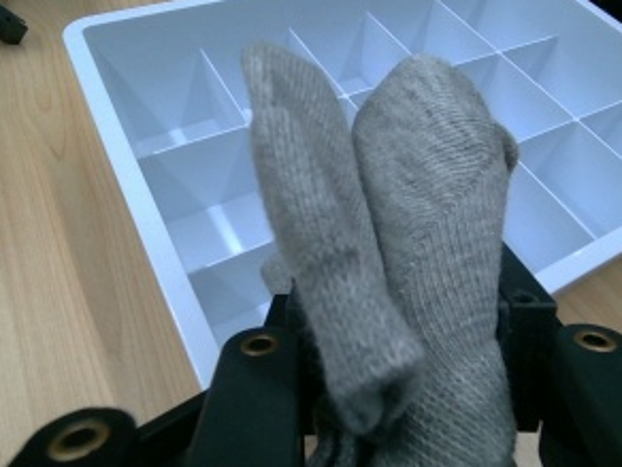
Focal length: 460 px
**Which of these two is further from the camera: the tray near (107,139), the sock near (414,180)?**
The tray

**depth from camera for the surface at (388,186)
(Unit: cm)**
7.7cm

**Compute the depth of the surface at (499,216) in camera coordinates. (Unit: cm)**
7.4cm

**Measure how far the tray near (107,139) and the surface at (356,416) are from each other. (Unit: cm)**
18.1cm

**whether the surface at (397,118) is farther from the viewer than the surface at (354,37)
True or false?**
False

